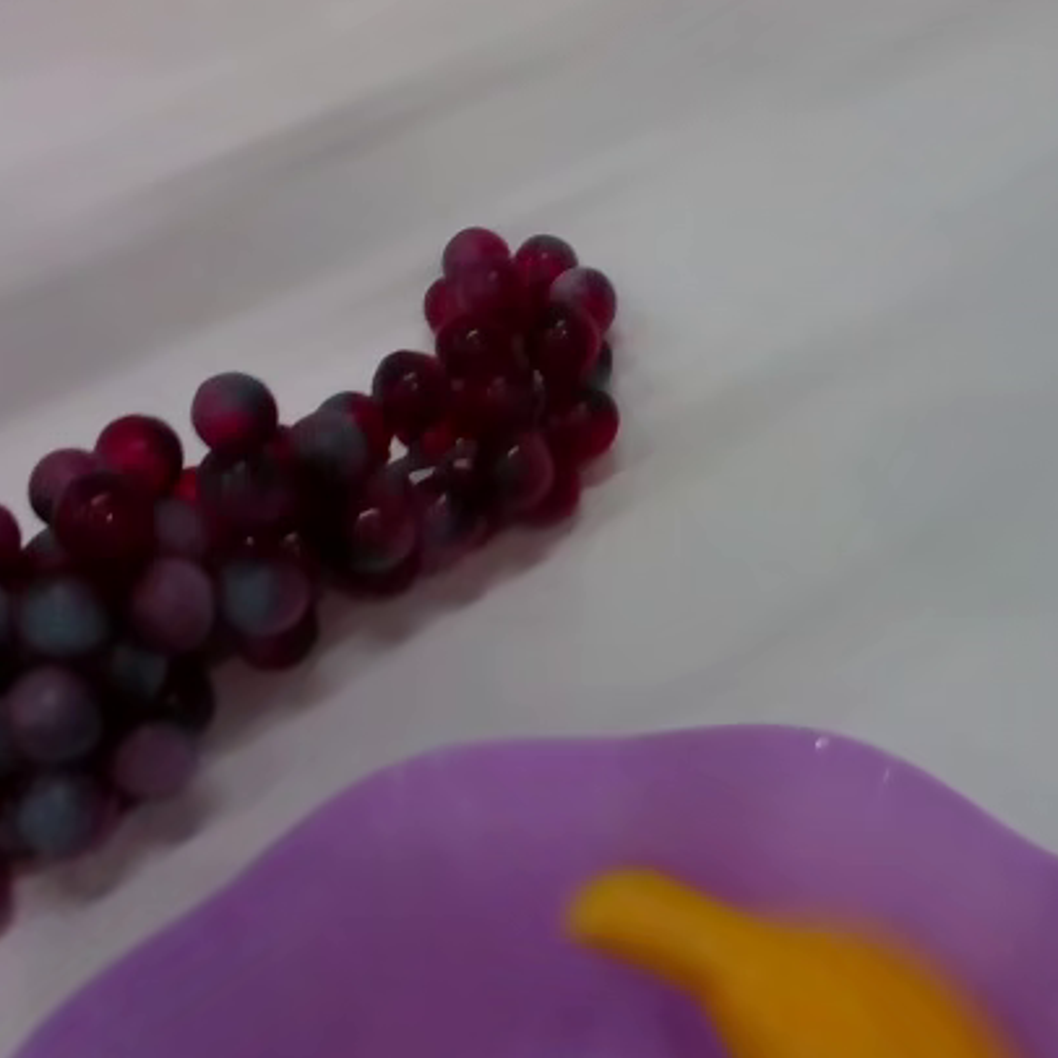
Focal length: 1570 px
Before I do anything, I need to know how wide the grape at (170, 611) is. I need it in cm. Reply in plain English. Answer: The grape at (170, 611) has a width of 1.5 cm.
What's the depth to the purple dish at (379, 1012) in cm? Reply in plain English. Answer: The range from the camera to the purple dish at (379, 1012) is 27.6 cm.
